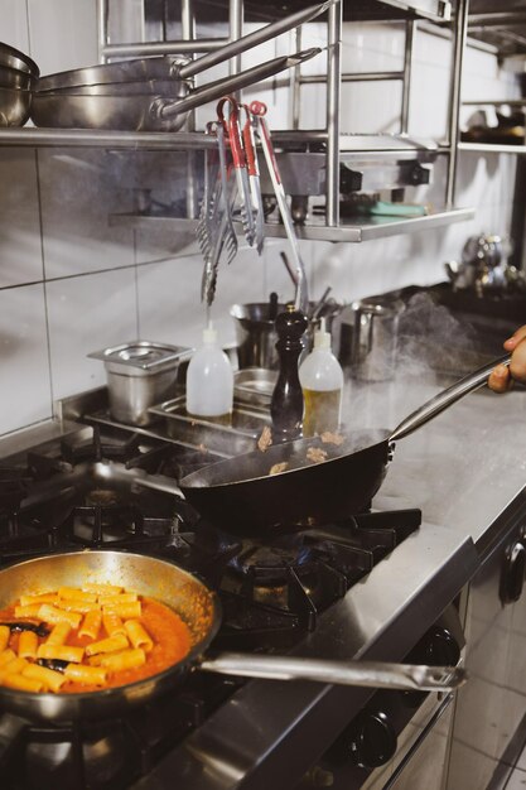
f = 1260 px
> Decide: the hanging tong seen at column 283, row 205 or the oil bottle seen at column 321, row 386, larger in actual size.
Options: the hanging tong | the oil bottle
the hanging tong
> How long would the pepper grinder seen at column 288, row 377 be if I held it up to a ruler?
Options: 0.12 meters | 0.24 meters
0.24 meters
> Is the oil bottle seen at column 321, row 386 small enough across to fit a 0.1 meters opening?
Options: Yes | No
Yes
> Calculate the distance from the oil bottle seen at column 321, row 386 to the metal tray seen at column 215, row 430.
Options: 0.23 meters | 1.96 meters | 0.95 meters | 0.46 meters
0.23 meters
